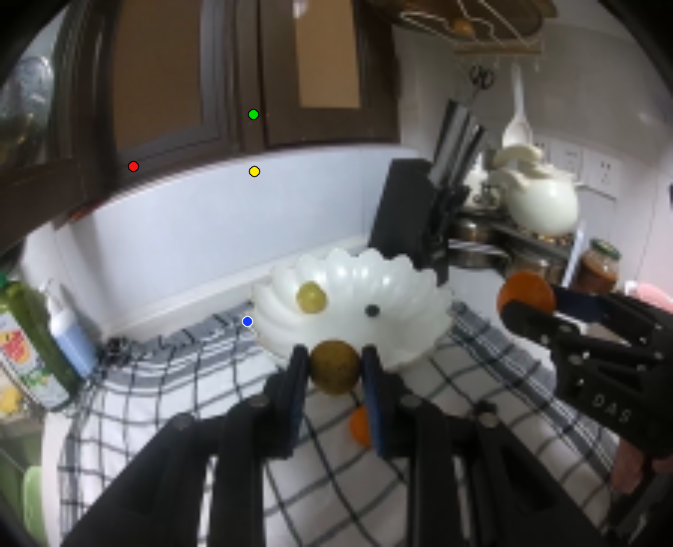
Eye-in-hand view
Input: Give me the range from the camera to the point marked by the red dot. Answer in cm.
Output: 35.8 cm
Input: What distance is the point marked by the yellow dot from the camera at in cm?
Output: 38.5 cm
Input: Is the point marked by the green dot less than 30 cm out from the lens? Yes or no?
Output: No
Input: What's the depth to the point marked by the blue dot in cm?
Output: 31.0 cm
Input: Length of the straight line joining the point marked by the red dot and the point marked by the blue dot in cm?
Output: 40.7 cm
